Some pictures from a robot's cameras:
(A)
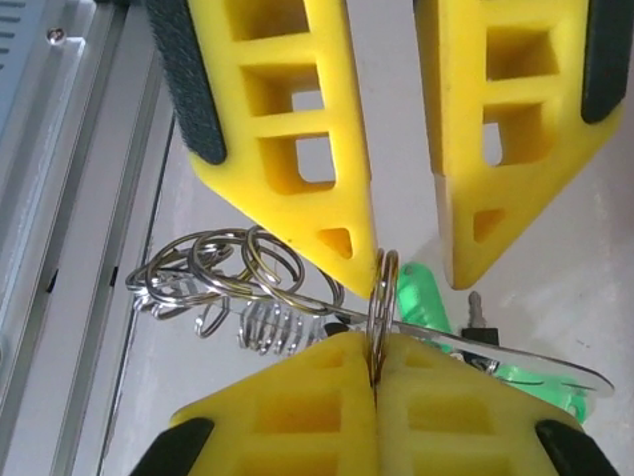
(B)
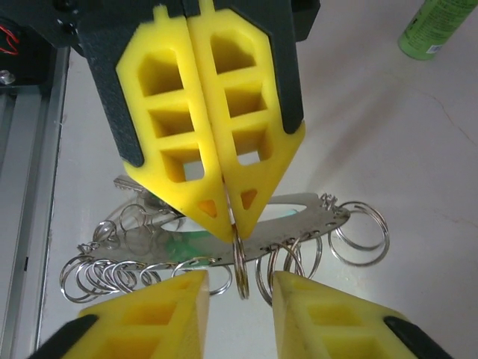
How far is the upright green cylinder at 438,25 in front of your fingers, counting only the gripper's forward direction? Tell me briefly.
I'd say 311 millimetres.
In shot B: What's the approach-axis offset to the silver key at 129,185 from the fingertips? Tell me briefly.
149 millimetres from the fingertips.
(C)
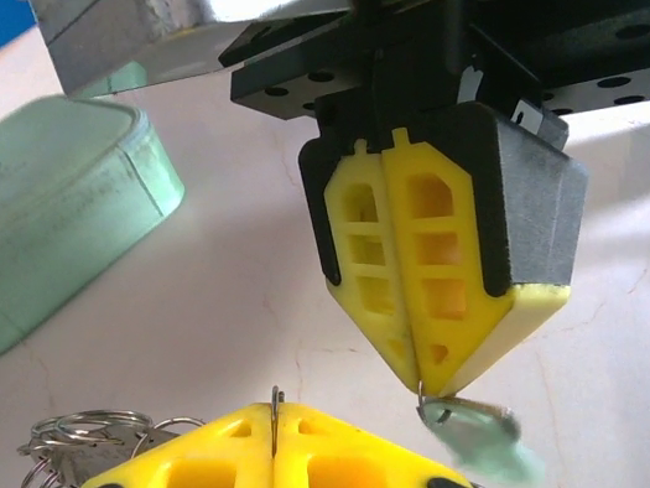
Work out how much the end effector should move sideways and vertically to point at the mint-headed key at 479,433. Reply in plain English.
51 millimetres to the right and 22 millimetres down, then it's aligned.
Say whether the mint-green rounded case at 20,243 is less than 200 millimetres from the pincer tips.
No
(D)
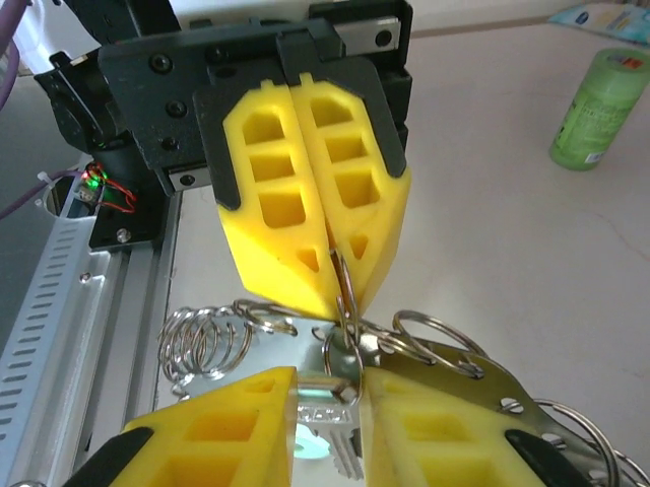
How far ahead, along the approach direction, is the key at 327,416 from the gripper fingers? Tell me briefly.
The key at 327,416 is 7 millimetres ahead.
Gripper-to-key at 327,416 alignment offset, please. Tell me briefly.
Move 0 millimetres to the left and 19 millimetres down.
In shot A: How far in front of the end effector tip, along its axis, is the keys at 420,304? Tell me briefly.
About 128 millimetres along the axis.
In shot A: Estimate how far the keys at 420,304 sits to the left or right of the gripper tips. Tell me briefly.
23 millimetres to the right, roughly.
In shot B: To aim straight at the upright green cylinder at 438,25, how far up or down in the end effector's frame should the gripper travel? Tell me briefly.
80 millimetres up in the wrist view.
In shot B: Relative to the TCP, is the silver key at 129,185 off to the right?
No
